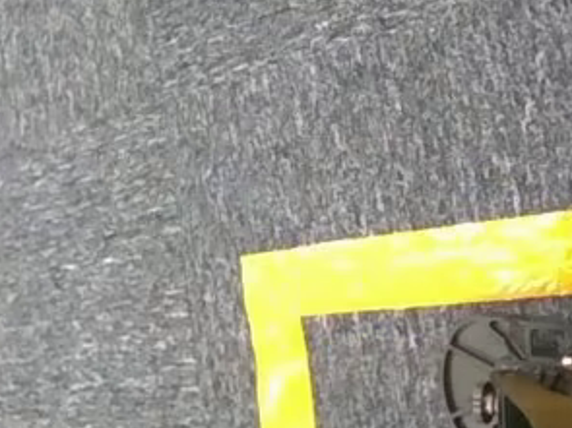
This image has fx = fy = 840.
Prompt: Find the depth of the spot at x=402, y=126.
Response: 61.4 cm.

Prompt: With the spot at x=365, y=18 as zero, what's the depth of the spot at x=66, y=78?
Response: 17.8 cm.

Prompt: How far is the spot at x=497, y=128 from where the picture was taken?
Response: 57.4 cm.

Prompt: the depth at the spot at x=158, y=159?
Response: 74.3 cm.

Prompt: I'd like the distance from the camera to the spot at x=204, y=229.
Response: 71.1 cm.

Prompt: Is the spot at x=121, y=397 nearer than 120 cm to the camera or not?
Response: Yep.

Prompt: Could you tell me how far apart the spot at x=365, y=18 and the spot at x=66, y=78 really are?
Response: 32.9 cm.

